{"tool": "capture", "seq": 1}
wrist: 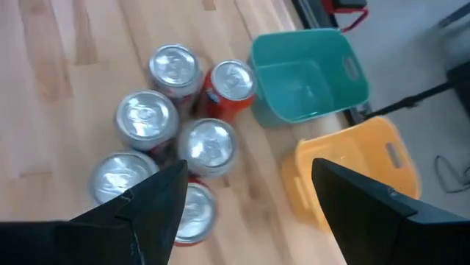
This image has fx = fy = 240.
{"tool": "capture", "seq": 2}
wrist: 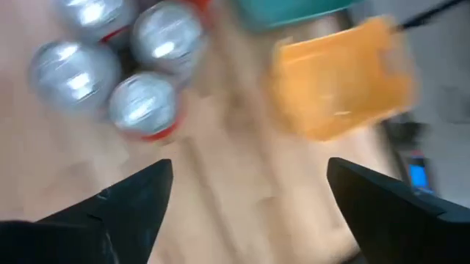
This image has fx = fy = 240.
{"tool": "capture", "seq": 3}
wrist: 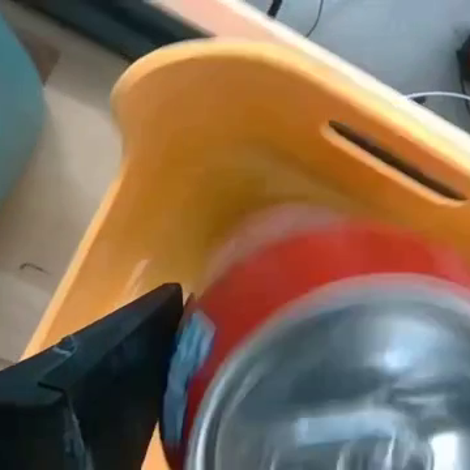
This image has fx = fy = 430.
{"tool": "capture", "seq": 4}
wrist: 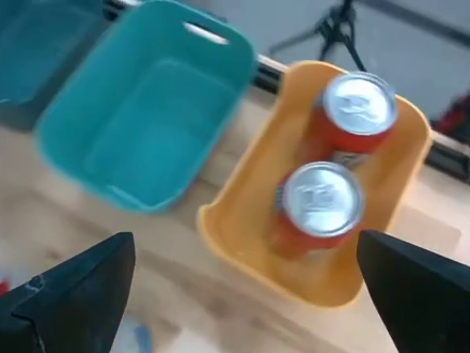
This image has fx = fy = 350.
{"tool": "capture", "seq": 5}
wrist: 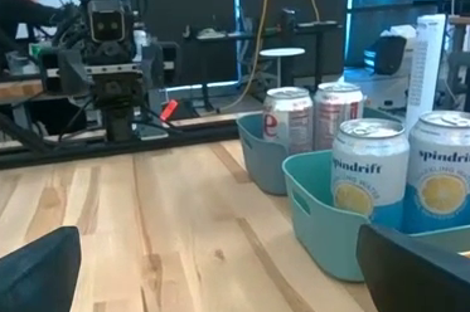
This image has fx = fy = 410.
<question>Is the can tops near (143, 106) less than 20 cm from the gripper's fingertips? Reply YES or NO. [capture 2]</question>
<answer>YES</answer>
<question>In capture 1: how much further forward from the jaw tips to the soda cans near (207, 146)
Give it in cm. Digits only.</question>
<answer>13.1</answer>
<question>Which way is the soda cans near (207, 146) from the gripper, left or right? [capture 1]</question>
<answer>left</answer>
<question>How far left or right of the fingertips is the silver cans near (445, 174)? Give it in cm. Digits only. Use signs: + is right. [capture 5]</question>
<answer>21.5</answer>
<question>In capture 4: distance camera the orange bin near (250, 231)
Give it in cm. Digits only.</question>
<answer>36.1</answer>
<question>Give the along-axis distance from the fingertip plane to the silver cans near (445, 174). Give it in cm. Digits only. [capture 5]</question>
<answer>24.4</answer>
